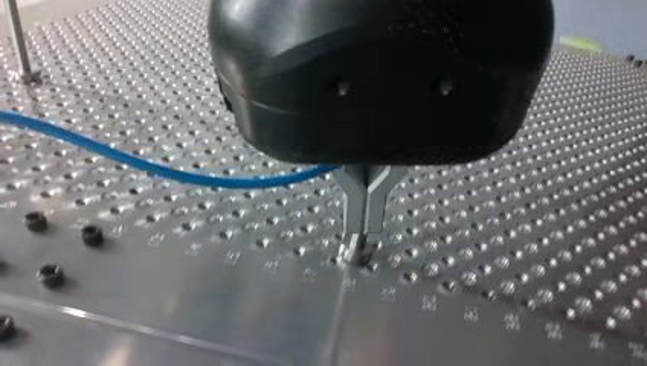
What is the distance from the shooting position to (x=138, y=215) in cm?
24.7

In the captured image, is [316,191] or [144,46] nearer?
[316,191]

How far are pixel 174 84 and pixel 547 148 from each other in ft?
1.06

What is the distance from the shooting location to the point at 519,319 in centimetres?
22.5

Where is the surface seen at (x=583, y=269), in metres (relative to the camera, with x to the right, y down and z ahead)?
(0.147, 0.044, 0.268)

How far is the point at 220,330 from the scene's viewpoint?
19.4 centimetres

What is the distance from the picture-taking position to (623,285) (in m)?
0.26

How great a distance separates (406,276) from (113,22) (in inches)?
17.84

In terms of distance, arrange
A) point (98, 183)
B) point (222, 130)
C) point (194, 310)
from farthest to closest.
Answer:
point (222, 130)
point (98, 183)
point (194, 310)

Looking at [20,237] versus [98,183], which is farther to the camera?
[98,183]

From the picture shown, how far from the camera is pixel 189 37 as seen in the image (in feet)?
1.67

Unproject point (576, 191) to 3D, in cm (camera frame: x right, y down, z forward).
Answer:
(18.3, -0.1, 34.3)

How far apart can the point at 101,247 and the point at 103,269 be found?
0.02 meters

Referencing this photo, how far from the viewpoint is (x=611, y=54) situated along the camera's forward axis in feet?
2.47

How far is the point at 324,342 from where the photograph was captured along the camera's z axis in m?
0.20

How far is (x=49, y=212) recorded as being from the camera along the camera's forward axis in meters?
0.24

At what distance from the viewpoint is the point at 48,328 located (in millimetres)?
182

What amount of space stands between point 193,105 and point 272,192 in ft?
0.43

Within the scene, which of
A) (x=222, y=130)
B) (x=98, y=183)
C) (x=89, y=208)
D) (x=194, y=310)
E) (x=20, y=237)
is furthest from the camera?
(x=222, y=130)

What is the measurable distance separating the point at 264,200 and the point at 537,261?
161mm

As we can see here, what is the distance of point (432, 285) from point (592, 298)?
0.09 metres

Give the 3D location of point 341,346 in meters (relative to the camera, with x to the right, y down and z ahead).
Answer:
(0.006, 0.065, 0.196)

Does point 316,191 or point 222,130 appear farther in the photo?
point 222,130
